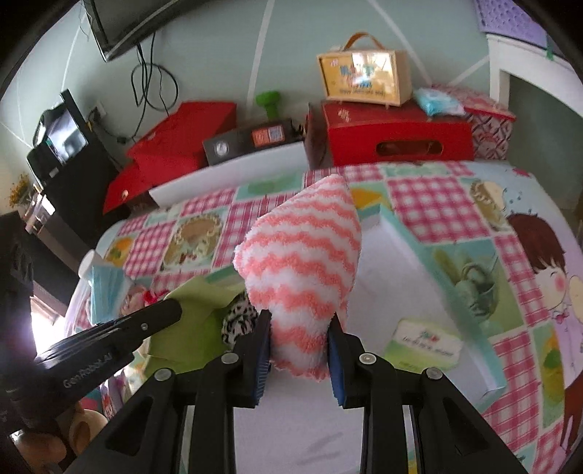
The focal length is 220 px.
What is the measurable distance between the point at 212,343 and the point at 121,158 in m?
0.98

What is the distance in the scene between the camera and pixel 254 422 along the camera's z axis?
16.0cm

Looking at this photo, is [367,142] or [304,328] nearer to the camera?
[304,328]

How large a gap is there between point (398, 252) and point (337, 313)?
15.2 cm

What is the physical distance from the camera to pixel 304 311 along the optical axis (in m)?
0.10

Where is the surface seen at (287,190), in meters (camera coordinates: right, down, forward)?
(-0.012, -0.106, 0.343)

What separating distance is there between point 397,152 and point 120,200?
0.77 meters

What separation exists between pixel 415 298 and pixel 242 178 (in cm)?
38.2

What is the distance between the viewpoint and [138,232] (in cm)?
41.4

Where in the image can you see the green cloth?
[192, 313]

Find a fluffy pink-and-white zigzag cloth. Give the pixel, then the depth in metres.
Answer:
(302, 255), 0.112 metres

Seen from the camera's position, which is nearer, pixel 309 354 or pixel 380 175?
pixel 309 354

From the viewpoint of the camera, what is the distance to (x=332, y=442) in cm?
13.5

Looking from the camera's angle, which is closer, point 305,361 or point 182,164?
point 305,361

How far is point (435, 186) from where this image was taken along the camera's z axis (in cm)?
27.1

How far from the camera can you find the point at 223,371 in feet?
0.23

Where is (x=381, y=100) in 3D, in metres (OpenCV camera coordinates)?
(0.195, -0.355, 0.390)

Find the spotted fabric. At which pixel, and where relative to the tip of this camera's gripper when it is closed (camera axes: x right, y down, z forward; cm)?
[239,321], offset (-4.5, 1.4, 3.8)

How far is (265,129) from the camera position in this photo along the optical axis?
0.37 m

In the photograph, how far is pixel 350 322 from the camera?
198 mm
